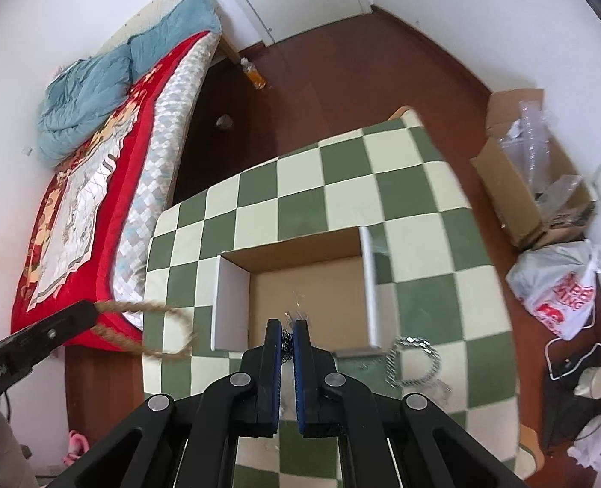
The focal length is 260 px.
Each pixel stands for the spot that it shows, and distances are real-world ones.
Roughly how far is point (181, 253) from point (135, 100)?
118.9 cm

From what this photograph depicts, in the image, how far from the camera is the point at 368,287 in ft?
0.750

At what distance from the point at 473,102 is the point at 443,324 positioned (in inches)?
42.56

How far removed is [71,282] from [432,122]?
4.319 feet

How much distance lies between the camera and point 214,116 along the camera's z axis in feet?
4.756

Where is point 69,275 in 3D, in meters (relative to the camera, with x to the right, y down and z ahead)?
(-0.638, 0.076, 0.520)

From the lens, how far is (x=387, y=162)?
0.353 meters

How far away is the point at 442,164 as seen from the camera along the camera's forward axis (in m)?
0.319

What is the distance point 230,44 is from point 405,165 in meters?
2.065

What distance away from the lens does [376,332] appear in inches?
8.27

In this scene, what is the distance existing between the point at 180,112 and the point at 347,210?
30.23 inches

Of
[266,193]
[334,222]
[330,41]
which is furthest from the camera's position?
[330,41]

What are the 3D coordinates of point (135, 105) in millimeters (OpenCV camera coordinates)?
(-789, -694, 973)

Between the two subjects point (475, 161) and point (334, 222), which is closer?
point (334, 222)

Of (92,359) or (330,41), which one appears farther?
(330,41)

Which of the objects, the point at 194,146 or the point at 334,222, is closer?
the point at 334,222

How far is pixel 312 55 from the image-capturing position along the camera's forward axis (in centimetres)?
137.4

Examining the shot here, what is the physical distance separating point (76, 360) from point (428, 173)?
2060mm

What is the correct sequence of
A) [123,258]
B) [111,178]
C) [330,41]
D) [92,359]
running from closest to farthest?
1. [123,258]
2. [111,178]
3. [92,359]
4. [330,41]

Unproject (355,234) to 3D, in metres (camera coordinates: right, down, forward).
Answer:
(0.057, -0.010, 0.270)

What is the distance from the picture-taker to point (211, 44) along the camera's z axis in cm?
113.2

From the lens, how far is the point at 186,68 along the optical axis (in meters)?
0.920

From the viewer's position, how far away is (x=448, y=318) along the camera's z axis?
0.249m
